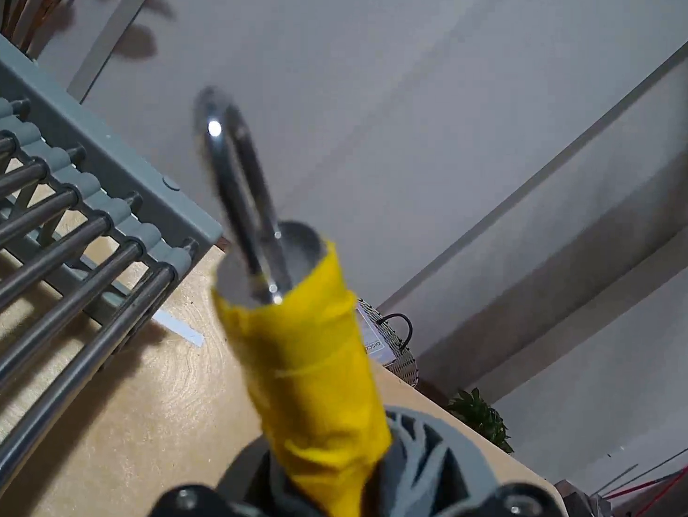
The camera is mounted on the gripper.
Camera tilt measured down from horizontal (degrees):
23
